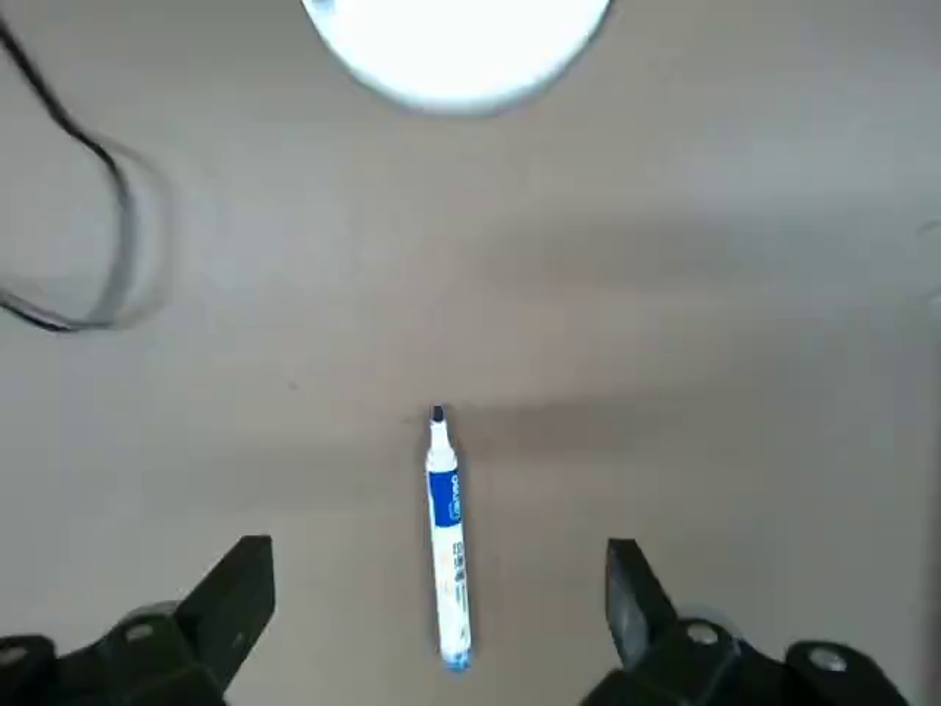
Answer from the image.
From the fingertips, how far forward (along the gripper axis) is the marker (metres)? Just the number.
0.113

